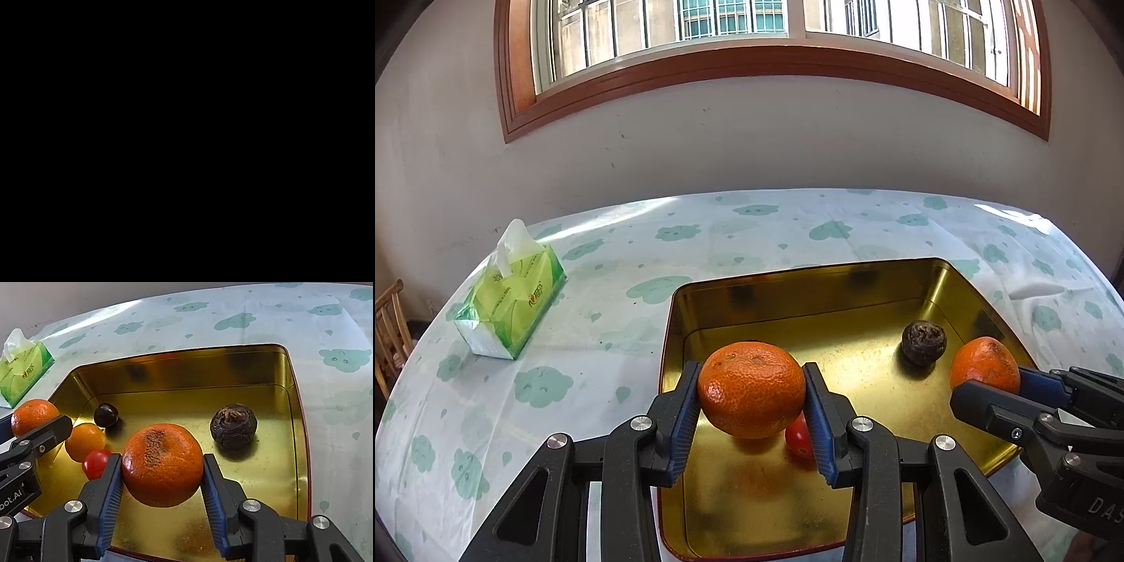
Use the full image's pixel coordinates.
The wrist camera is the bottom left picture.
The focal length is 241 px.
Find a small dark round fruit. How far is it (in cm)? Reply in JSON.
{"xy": [106, 415], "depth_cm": 24.3}
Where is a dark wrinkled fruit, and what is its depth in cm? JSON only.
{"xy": [234, 425], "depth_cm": 17.5}
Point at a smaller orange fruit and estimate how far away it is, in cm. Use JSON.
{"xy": [85, 441], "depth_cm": 20.8}
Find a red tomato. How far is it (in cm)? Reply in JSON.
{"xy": [96, 464], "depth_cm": 18.7}
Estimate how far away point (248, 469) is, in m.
0.17
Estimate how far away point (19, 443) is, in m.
0.13
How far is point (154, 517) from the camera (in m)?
0.16
